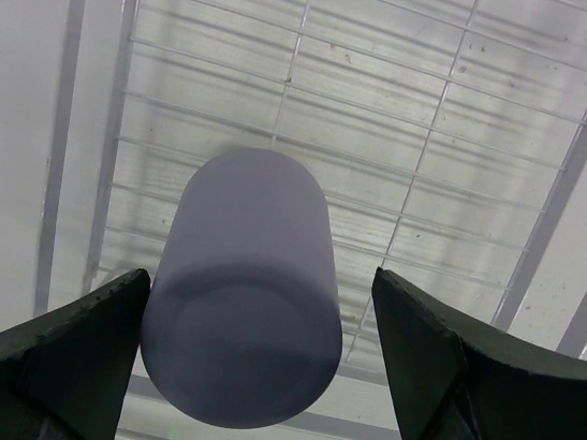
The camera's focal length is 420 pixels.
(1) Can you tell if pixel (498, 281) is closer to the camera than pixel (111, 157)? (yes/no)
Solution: no
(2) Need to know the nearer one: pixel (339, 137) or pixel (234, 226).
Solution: pixel (234, 226)
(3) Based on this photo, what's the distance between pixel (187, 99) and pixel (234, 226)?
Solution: 16.8 cm
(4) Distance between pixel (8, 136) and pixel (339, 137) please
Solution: 21.8 cm
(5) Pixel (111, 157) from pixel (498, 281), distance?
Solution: 29.2 cm
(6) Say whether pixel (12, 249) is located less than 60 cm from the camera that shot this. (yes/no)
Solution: yes
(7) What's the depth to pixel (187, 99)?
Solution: 26.8 cm
